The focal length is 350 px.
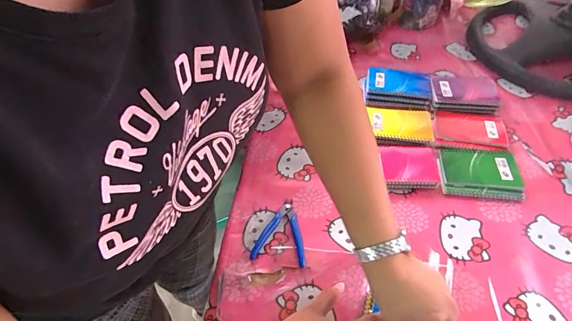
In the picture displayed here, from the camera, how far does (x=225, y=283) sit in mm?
511

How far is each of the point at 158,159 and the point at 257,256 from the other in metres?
0.346

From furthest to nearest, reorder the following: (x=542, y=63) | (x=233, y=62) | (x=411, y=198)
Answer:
(x=542, y=63), (x=411, y=198), (x=233, y=62)

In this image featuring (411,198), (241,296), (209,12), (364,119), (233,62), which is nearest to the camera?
(209,12)

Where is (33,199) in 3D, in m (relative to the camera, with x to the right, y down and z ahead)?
(-0.123, 0.019, 0.168)

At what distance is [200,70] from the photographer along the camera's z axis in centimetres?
24.8

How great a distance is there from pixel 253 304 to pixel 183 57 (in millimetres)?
382

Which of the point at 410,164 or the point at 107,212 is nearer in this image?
the point at 107,212

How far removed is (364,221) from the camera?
0.380m

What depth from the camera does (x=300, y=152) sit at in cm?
67.3

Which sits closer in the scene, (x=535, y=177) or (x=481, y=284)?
(x=481, y=284)

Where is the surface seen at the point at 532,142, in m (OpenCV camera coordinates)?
(0.479, -0.035, 0.677)

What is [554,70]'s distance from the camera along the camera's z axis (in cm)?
80.9

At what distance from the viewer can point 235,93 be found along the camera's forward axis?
0.282m

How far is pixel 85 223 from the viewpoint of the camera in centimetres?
20.0

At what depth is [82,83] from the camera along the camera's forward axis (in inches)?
6.88

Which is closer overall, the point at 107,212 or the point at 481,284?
the point at 107,212

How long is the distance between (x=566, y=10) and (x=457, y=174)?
51.9cm

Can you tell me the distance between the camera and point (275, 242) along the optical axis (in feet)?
1.824

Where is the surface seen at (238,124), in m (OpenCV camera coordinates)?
(-0.041, -0.031, 0.300)

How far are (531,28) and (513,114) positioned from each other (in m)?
0.309

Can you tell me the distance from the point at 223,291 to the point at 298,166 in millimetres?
260

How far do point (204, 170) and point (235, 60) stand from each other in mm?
92
